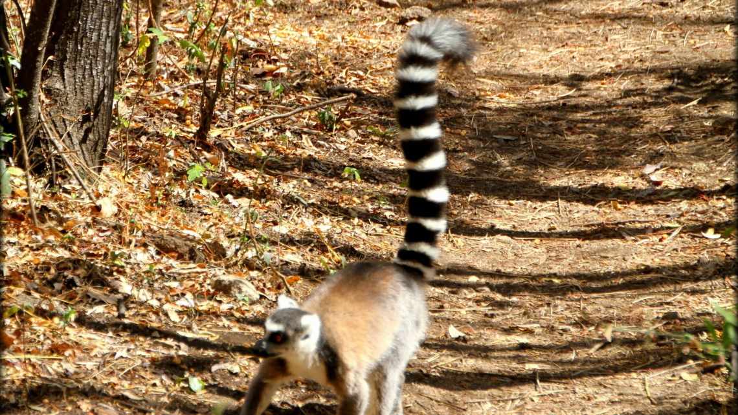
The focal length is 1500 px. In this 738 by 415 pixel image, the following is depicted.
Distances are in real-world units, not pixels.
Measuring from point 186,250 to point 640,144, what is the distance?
20.9 feet

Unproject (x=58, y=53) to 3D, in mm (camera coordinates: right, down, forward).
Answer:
(-2126, -1055, 10266)

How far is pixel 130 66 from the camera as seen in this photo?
45.9ft

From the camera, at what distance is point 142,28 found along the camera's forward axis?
15602 millimetres

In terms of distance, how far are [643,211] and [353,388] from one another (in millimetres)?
6143

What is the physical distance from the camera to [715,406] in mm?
8219

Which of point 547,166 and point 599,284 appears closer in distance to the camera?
point 599,284

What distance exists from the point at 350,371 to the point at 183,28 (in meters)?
9.89

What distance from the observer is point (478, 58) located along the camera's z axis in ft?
62.6

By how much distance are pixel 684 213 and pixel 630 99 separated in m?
4.28

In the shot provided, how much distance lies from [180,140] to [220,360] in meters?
4.48

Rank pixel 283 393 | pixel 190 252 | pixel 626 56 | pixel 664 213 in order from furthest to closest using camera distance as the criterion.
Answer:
pixel 626 56
pixel 664 213
pixel 190 252
pixel 283 393

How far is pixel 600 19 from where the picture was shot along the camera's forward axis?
810 inches

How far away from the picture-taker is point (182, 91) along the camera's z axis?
14.3 metres

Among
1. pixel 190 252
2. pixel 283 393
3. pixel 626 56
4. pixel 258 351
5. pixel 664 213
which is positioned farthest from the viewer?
pixel 626 56

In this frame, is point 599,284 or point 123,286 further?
point 599,284

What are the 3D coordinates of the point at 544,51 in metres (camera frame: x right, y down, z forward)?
(2.25, -2.00, 19.25)

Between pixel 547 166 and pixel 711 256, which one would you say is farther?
pixel 547 166

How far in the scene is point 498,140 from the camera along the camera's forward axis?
1552cm

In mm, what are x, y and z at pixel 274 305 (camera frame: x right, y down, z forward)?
(-615, 643, 9789)

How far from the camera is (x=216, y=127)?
1373cm

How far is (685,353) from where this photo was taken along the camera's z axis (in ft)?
30.1

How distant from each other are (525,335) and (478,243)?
2366 mm
